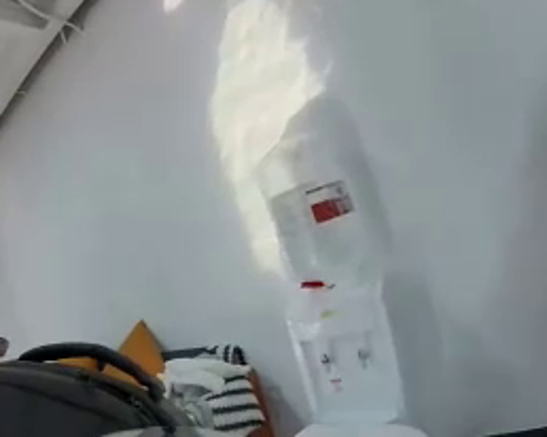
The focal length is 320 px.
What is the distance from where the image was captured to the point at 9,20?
4.074 feet

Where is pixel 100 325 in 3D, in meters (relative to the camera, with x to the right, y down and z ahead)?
(-1.055, 0.662, 1.707)

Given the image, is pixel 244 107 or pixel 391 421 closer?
pixel 391 421

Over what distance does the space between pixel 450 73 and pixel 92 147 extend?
1.699m

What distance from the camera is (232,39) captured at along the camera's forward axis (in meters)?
1.287

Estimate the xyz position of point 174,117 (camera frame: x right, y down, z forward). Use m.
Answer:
(-0.432, -0.474, 1.412)

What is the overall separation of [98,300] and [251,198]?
118.1 centimetres

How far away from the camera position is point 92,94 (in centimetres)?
159.5

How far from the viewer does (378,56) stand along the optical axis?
1.107m

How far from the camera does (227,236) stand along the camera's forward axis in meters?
1.360

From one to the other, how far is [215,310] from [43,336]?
173.0cm

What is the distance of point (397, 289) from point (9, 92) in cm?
260.8

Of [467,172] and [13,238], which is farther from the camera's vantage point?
[13,238]

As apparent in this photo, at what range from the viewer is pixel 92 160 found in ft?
5.347

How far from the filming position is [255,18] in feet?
4.088

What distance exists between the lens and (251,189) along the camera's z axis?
1308 mm

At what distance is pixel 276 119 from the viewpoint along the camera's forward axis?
1.252 meters

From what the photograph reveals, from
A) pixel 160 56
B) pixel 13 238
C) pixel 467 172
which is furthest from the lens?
pixel 13 238

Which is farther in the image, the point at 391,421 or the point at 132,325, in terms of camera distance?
the point at 132,325

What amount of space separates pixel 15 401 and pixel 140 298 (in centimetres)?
149.7

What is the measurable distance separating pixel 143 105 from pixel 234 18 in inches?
23.21

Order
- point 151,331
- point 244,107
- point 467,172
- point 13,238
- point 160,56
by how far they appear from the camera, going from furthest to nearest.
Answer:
1. point 13,238
2. point 151,331
3. point 160,56
4. point 244,107
5. point 467,172

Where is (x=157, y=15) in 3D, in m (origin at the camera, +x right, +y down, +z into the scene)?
(-0.503, -1.014, 1.400)
